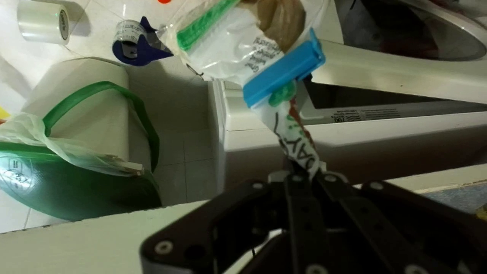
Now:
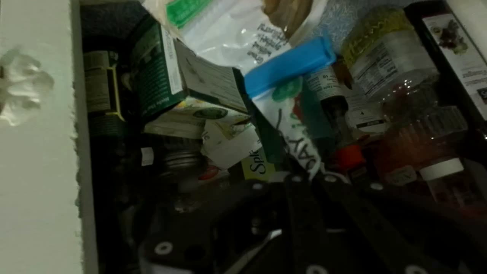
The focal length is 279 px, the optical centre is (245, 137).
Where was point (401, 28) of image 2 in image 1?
out of view
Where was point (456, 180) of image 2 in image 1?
out of view
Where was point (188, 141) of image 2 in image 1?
out of view
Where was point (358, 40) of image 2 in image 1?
out of view
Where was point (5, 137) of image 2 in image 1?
out of view
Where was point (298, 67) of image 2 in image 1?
moved
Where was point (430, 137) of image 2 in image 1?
out of view
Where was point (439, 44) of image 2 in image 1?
out of view
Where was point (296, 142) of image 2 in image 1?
moved
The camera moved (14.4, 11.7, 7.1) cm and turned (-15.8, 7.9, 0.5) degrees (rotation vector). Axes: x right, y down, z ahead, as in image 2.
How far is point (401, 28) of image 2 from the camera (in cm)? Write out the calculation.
Same point in image 1: out of view, so can't triangulate
Depth ≈ 33.1 cm
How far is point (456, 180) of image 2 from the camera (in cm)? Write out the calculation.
Same point in image 1: out of view, so can't triangulate
Depth ≈ 34.8 cm
